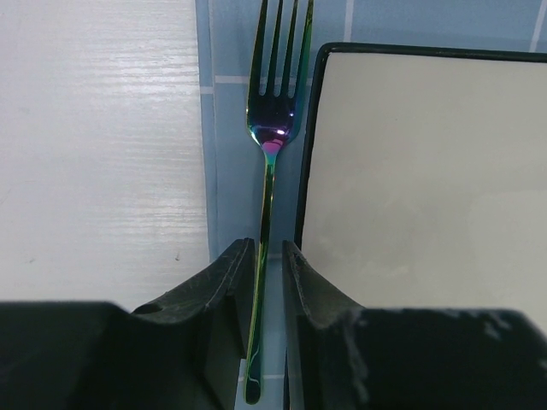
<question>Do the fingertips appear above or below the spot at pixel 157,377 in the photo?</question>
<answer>In the photo, the fingertips are above the spot at pixel 157,377.</answer>
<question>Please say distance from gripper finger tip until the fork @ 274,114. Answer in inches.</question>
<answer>Distance is 2.2 inches.</answer>
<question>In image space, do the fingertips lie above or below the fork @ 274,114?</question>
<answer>In the picture, the fingertips are below the fork @ 274,114.</answer>
